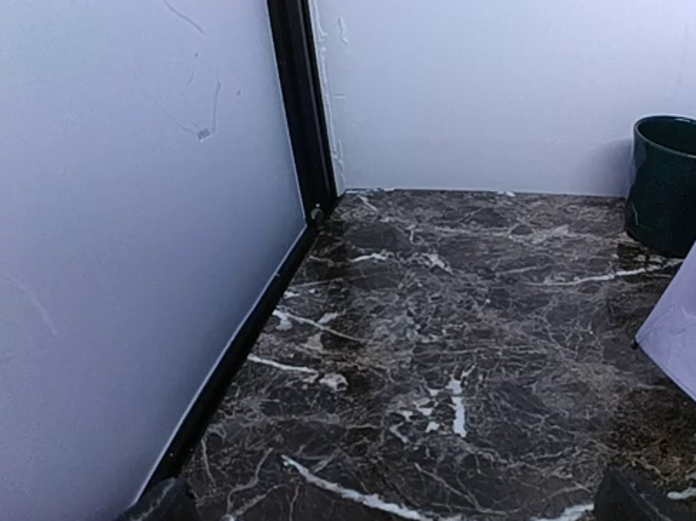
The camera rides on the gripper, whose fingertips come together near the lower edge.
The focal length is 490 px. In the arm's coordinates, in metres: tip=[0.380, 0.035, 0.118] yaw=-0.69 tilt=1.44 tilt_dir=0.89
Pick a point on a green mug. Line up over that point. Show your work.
Green mug: pixel (679, 181)
Going straight down, the gripper lands: below the image
Offset right in the image ≈ 0.197 m
Offset up in the image ≈ 0.228 m
Image right, in the arm's axes = (cos(yaw), sin(yaw)) = (cos(-0.69), sin(-0.69)) = (0.771, -0.637)
Image up, in the arm's axes = (-sin(yaw), cos(yaw)) = (0.637, 0.771)
Move = offset right * image right + offset up * image up = 0.197 * (0.771, -0.637) + 0.228 * (0.637, 0.771) = (0.297, 0.050) m
Target = tip + move = (0.380, 0.035) + (0.297, 0.050) = (0.677, 0.085) m
Distance to move = sqrt(0.297^2 + 0.050^2) = 0.301 m
Lined up before moving (within 0.02 m)? 0.301 >= 0.02, so no
